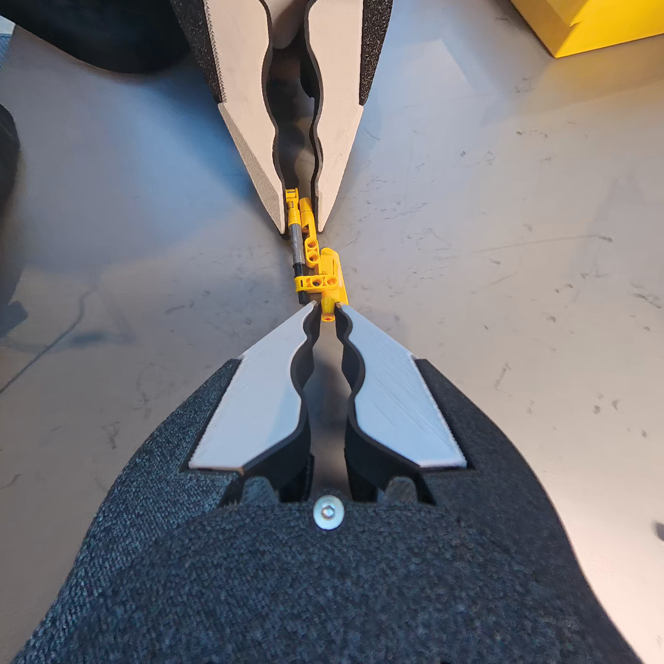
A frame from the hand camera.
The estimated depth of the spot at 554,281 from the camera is 175 mm.
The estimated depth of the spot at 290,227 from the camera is 158 mm.
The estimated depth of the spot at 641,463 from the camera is 149 mm.
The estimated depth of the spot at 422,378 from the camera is 87 mm.
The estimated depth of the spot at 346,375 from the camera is 112 mm.
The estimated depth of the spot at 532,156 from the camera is 202 mm.
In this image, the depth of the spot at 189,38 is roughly 116 mm.
